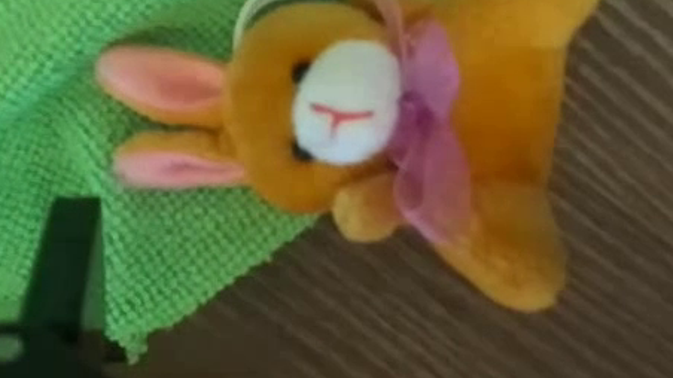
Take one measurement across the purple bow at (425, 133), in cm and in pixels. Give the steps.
Real size ~ 3.5 cm
Edges: (415, 26), (436, 242)
Size in pixels = sqrt((436 - 415)**2 + (242 - 26)**2) = 217 px
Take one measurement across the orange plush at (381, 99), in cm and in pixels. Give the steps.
Real size ~ 8.2 cm
Edges: (99, 61), (558, 124)
Size in pixels = sqrt((558 - 99)**2 + (124 - 61)**2) = 463 px
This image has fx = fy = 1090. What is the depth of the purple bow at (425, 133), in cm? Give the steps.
Depth = focal length * real size / size in pixels = 1090 * 3.5 / 217 = 17.6 cm
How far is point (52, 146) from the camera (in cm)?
21.7
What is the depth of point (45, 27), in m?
0.208
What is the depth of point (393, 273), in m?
0.219
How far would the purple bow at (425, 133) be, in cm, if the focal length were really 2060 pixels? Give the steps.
Depth = focal length * real size / size in pixels = 2060 * 3.5 / 217 = 33.2 cm
